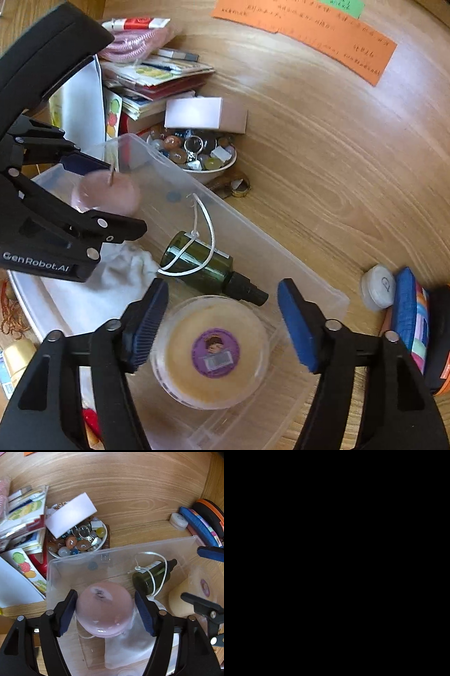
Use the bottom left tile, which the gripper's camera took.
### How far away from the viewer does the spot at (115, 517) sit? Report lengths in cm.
23.8

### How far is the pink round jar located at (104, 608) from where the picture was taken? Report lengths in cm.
9.1

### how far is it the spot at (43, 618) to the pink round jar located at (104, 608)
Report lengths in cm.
5.3

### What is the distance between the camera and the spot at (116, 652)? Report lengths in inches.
3.7

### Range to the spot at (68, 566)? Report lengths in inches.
5.1

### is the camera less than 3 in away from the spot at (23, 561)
nope

